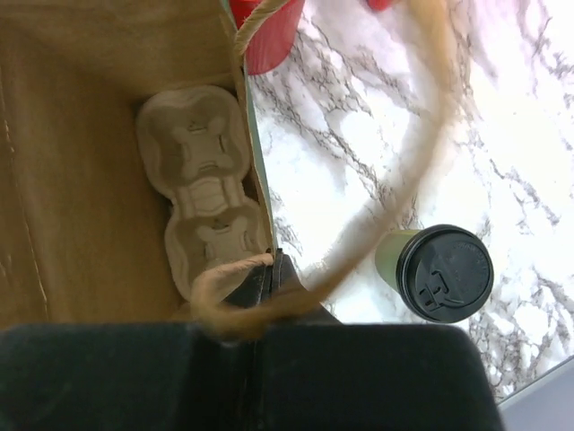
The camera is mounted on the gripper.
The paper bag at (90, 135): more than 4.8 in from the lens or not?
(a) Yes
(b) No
a
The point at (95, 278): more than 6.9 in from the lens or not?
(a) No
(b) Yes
b
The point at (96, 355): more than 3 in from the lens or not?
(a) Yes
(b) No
b
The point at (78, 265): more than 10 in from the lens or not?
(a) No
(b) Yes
a
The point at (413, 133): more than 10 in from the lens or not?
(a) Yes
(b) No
a
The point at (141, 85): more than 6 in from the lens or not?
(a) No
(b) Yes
b
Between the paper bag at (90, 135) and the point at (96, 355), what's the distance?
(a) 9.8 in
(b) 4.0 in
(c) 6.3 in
a
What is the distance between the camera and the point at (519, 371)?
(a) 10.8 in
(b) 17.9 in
b
